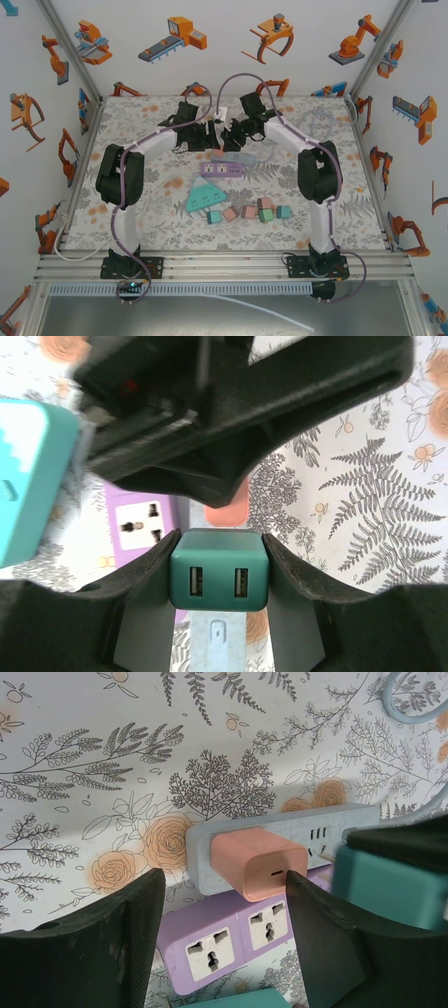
Input: How far from pixel [388, 915] is the salmon charger at [248, 861] (cm)? Number only.
Output: 6.6
Input: What's the depth of the grey power strip at [350, 823] in this frame (cm)? Number only.
Output: 22.5
Input: camera to the salmon charger at [248, 861] distance pls
(Unit: cm) Number only.
Output: 13.6
